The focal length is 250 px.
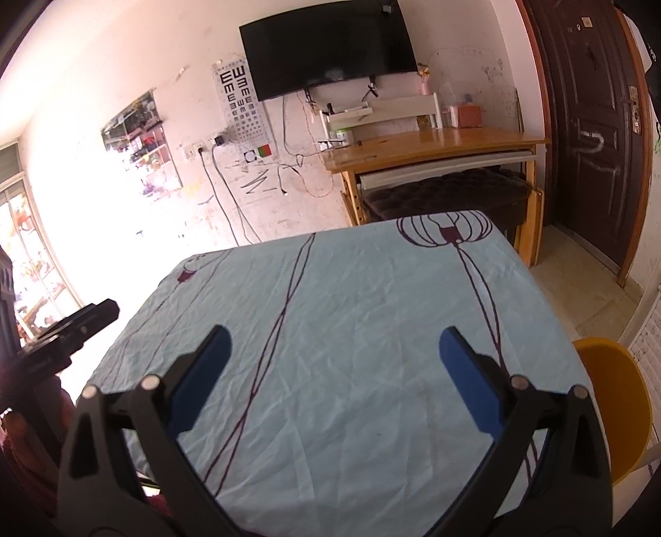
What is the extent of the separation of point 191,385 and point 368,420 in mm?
123

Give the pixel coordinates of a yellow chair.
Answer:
(615, 396)

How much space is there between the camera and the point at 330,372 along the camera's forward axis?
189 millimetres

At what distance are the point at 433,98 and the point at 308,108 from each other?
0.774m

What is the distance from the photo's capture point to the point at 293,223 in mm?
1658

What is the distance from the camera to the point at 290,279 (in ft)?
1.042

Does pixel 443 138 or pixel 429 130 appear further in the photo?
pixel 429 130

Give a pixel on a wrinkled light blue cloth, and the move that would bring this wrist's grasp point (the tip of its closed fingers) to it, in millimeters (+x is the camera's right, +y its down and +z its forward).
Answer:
(351,310), offset (15, 12, 117)

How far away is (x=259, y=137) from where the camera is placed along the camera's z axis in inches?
53.99

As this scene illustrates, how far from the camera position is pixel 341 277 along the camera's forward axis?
0.296 metres

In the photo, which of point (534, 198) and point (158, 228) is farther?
point (158, 228)

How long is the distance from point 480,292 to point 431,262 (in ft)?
0.236

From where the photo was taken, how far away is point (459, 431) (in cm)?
12.0

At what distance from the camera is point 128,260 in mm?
1713

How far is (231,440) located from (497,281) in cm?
27.8

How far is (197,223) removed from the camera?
161.0 cm

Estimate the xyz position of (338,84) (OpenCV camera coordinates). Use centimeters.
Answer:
(2.4, -103.6, 123.9)

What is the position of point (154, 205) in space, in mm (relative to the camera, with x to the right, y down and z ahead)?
(-1340, -406, 1521)

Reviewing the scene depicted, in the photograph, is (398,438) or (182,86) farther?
(182,86)
